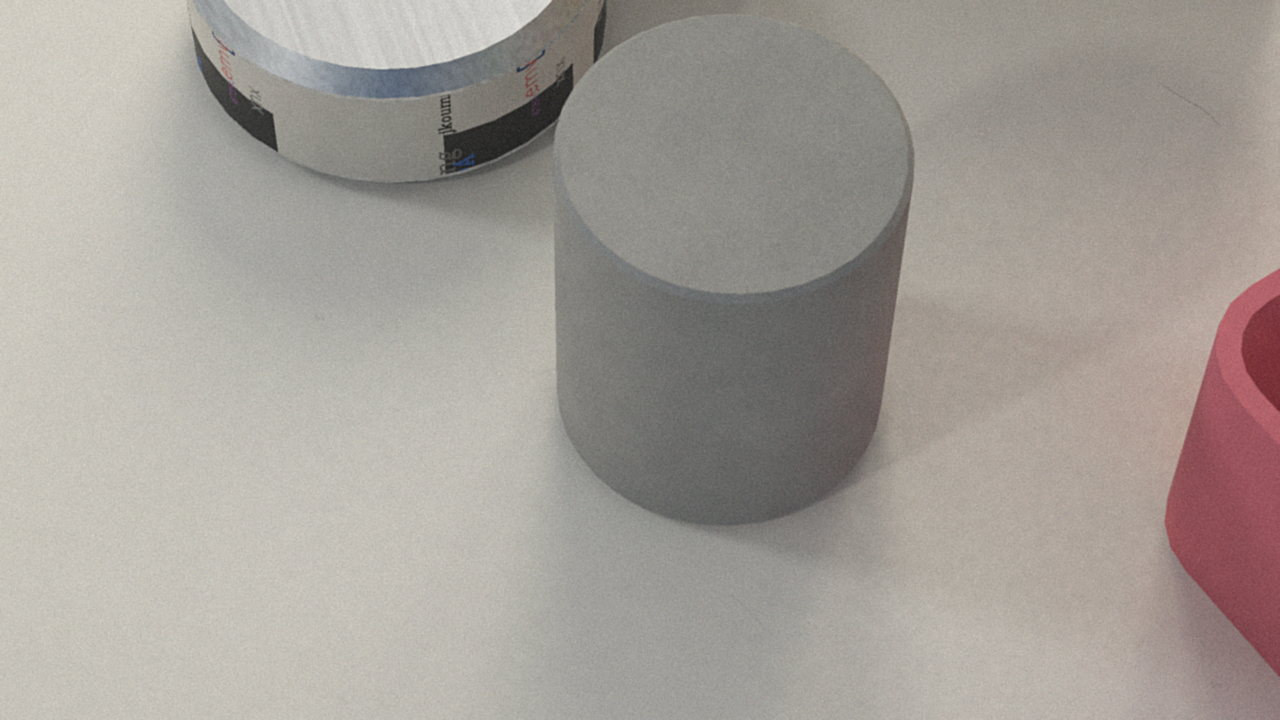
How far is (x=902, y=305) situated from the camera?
62.0 centimetres

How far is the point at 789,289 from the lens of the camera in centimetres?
53.0

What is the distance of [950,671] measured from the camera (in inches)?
22.70

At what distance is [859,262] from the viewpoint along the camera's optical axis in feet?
1.753

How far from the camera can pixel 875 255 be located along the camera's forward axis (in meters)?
0.537

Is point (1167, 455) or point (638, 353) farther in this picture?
point (1167, 455)

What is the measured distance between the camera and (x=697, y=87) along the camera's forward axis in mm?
553

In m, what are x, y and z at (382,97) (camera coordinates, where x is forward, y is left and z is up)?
(0.607, 0.049, 0.050)

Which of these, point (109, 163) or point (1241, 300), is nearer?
point (1241, 300)

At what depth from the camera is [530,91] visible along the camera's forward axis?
0.622m

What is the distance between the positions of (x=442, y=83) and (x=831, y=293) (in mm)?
110

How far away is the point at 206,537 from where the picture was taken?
23.22 inches

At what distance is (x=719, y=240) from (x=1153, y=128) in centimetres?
14.5

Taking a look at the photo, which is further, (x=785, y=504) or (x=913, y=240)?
(x=913, y=240)

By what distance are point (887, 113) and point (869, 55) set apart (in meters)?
0.106

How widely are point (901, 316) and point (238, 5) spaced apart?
5.60 inches

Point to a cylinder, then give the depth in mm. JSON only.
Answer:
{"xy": [727, 264], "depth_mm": 533}

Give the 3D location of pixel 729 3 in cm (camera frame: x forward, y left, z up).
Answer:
(66.2, -1.9, 7.4)
